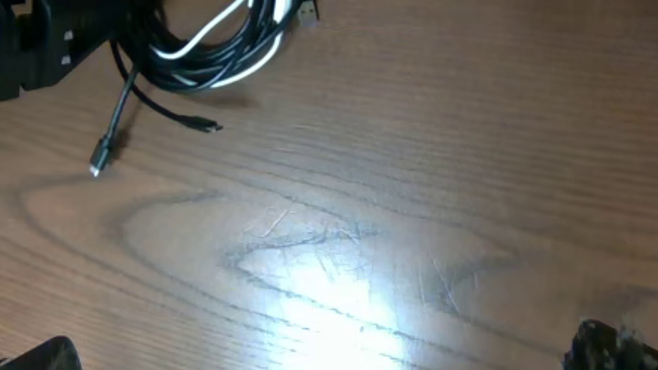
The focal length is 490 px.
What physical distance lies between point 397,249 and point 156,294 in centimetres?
18.5

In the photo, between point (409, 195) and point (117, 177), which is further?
point (117, 177)

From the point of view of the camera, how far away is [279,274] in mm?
331

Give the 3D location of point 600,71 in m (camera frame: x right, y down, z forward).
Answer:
(0.146, -0.061, 0.268)

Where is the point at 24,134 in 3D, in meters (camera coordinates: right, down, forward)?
(-0.234, -0.039, 0.364)

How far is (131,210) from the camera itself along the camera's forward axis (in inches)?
13.85

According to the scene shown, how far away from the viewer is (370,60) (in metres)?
0.295

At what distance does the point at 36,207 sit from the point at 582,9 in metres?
0.397

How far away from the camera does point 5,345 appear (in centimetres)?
40.6

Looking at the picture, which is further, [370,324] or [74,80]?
[74,80]

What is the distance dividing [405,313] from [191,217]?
0.528ft

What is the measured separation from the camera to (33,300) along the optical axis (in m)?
0.389

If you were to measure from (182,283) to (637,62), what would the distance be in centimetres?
31.6

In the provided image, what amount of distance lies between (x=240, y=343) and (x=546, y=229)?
0.219 m

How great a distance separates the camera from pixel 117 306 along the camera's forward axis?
36.9cm

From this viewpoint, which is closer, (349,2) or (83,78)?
(349,2)

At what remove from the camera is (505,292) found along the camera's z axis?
297 millimetres

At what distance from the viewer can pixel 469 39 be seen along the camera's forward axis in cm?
28.0

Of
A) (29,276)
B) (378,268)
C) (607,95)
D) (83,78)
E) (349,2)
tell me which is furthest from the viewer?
(29,276)

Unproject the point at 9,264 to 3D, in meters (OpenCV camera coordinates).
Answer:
(-0.265, 0.066, 0.389)

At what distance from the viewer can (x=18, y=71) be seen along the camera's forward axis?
252mm

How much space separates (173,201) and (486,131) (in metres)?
0.214

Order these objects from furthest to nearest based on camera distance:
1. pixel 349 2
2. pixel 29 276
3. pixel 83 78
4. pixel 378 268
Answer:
pixel 29 276, pixel 83 78, pixel 378 268, pixel 349 2
